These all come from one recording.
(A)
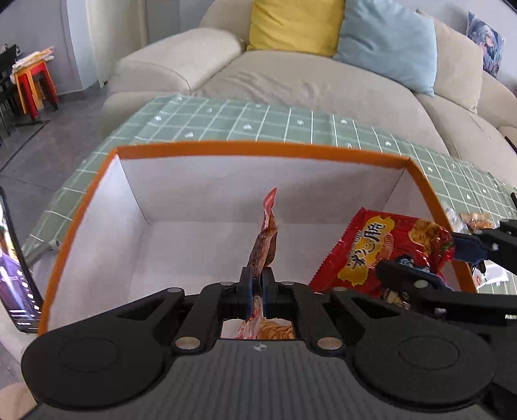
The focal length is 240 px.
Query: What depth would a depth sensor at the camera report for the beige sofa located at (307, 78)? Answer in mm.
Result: Around 600 mm.
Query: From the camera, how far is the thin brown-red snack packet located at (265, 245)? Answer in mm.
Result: The depth is 152 mm.
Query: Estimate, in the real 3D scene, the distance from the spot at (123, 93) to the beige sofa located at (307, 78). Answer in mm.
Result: 538 mm or so.
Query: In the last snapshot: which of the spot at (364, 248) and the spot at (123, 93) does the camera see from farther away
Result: The spot at (123, 93), I'd say.
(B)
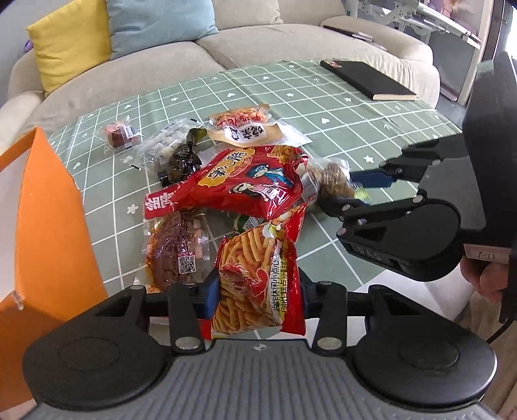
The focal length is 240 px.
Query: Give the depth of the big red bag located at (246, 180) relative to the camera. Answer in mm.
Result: Around 189 mm.
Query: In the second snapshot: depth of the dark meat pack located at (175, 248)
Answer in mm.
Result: Depth: 190 mm.
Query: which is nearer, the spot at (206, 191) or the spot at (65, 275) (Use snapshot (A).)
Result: Going with the spot at (65, 275).
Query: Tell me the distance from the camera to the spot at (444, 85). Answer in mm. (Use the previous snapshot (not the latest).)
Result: Somewhere near 711 mm.
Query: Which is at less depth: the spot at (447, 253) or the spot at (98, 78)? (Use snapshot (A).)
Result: I'd say the spot at (447, 253).
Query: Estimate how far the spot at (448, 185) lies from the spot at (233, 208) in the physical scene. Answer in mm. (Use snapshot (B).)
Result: Roughly 150 mm in a straight line.
